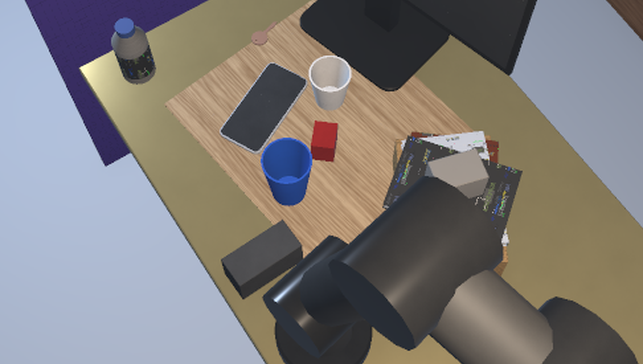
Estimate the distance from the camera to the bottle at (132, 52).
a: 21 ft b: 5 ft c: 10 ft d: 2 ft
b

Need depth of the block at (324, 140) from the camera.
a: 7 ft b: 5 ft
b

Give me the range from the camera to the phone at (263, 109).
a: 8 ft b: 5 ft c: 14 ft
b

